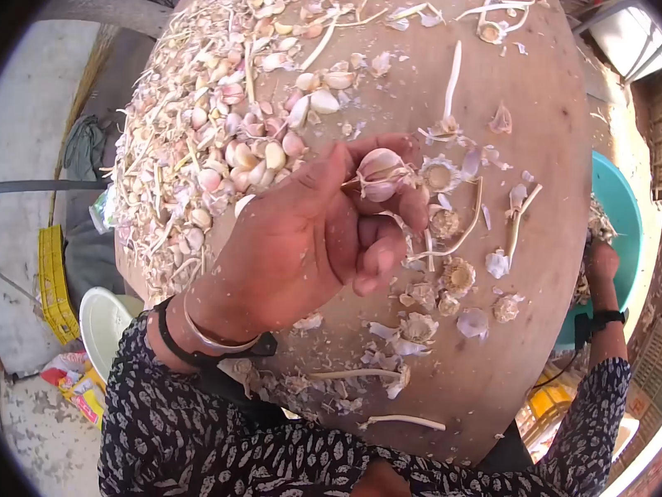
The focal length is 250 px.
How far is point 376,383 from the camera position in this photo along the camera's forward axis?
0.703 feet

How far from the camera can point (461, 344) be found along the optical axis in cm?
17.8

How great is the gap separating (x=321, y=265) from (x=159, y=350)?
0.189m

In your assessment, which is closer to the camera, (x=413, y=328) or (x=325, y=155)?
(x=325, y=155)

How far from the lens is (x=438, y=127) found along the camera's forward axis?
0.555 feet

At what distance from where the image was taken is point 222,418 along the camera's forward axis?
185mm

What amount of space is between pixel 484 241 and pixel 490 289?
0.038 m

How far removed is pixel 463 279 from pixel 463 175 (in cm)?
7.8

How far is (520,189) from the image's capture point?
149mm

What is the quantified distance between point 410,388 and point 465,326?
0.264ft

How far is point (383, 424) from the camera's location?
217 mm

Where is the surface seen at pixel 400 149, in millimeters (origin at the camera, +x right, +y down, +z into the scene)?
(38, -55, 129)

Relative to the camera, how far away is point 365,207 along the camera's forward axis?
0.154 m

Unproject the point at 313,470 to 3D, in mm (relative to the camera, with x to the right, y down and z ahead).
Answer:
(-18, 183, 151)

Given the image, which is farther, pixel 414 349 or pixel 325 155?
pixel 414 349

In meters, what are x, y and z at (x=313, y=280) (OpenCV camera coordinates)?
(-0.011, 0.020, 0.156)

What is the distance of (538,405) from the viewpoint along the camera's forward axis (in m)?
0.266

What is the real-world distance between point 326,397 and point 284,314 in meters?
0.147

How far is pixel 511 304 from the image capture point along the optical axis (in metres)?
0.155

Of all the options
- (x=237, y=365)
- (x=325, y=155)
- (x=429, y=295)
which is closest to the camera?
(x=325, y=155)

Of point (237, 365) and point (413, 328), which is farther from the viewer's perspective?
point (237, 365)

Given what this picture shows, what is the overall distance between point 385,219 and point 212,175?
204 millimetres

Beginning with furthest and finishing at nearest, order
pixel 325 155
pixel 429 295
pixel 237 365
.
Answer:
pixel 237 365 > pixel 429 295 > pixel 325 155
